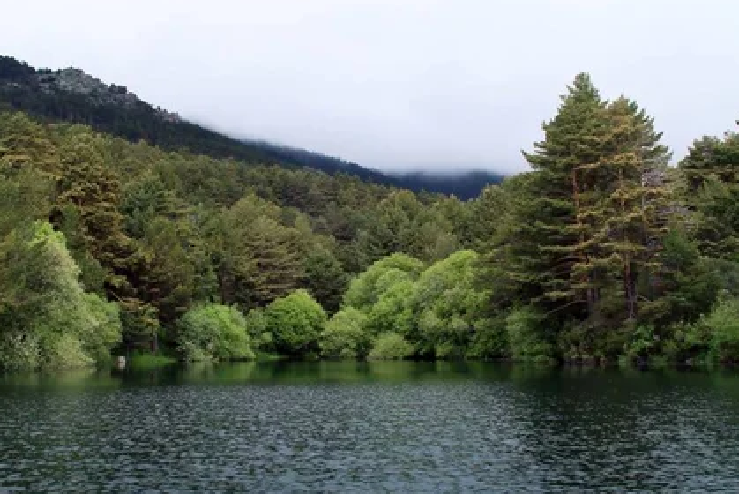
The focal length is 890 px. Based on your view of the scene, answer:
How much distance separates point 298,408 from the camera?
43124 mm

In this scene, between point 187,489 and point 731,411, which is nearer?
point 187,489

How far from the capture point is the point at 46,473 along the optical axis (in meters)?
25.4

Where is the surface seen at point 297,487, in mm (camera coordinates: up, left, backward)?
(-6386, 1924, -23657)

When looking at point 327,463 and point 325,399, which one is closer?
point 327,463

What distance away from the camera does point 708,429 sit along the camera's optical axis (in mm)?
33302

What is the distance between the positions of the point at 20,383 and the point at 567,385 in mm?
34294

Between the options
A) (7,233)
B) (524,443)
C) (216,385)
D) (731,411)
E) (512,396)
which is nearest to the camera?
(524,443)

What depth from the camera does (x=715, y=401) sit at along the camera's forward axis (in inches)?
1660

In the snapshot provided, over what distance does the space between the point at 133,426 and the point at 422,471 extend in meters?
15.1

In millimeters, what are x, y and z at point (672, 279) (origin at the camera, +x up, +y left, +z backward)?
(-2612, -24251, -73179)

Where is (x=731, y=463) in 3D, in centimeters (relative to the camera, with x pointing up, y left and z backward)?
(-629, -1051, -2672)

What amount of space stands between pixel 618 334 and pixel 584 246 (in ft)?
25.7

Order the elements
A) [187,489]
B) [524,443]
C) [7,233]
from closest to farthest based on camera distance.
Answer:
[187,489]
[524,443]
[7,233]

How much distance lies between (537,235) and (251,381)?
2976cm

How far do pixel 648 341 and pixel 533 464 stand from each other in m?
48.7

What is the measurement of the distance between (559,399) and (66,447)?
81.8 feet

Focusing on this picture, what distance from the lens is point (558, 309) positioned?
253 ft

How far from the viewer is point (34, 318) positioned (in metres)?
72.8

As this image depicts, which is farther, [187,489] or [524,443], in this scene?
[524,443]

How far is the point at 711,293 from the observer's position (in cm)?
7176

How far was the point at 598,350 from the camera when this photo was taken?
7546 cm

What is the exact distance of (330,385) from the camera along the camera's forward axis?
58.8m
